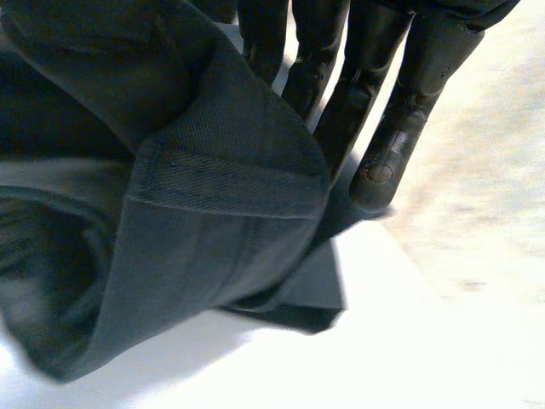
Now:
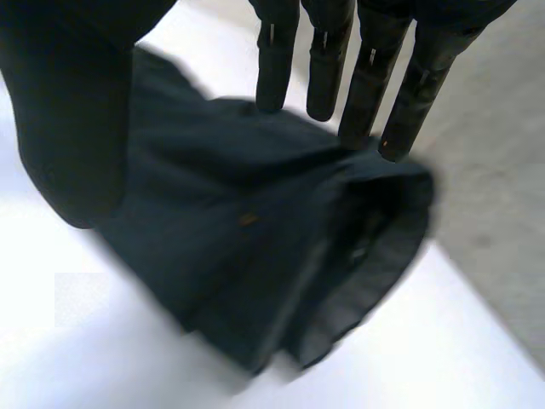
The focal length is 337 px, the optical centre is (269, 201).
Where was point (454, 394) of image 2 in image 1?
out of view
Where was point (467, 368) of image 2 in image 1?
out of view
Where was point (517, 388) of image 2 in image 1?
out of view
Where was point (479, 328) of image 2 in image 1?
[500, 381]
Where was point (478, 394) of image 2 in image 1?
out of view
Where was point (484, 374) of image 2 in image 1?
out of view
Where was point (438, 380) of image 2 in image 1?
out of view
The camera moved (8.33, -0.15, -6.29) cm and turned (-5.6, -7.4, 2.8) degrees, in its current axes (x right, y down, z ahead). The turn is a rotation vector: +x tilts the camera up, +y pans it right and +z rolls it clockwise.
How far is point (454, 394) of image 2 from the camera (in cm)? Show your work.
Same point in image 1: out of view, so can't triangulate
Estimated depth ≈ 39.2 cm
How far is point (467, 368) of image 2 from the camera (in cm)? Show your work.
Same point in image 1: out of view, so can't triangulate
Estimated depth ≈ 44.5 cm
